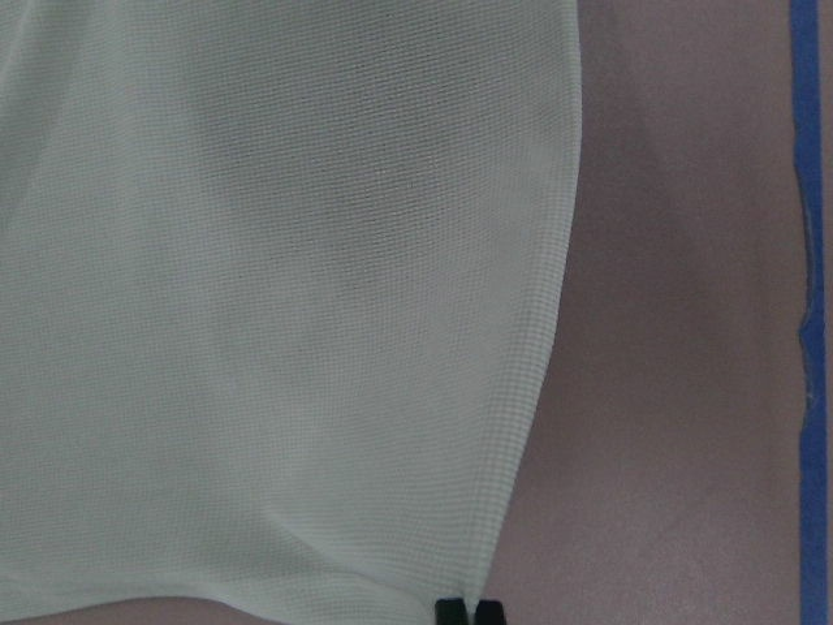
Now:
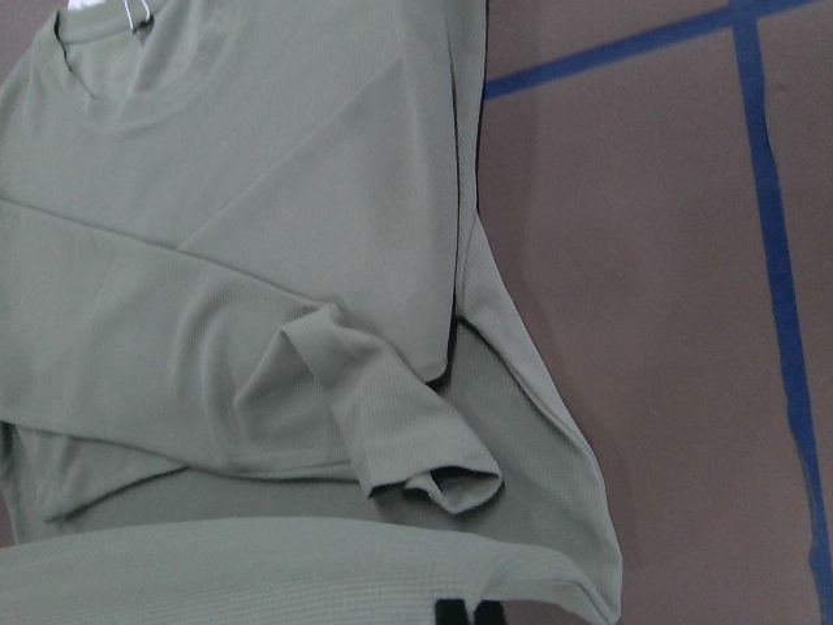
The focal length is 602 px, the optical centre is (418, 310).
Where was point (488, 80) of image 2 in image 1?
out of view
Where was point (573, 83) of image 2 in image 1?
out of view
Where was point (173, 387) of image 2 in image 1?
out of view
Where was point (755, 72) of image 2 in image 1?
out of view
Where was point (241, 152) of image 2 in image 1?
out of view
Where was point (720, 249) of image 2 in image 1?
out of view
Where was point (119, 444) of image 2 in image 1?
out of view
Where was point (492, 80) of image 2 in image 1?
out of view
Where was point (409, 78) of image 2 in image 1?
out of view
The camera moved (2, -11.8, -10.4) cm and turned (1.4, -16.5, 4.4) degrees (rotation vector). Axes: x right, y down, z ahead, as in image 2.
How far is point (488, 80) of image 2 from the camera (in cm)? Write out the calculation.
Same point in image 1: out of view, so can't triangulate
Depth ≈ 33.1 cm
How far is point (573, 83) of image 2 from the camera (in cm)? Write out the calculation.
Same point in image 1: out of view, so can't triangulate
Depth ≈ 31.3 cm
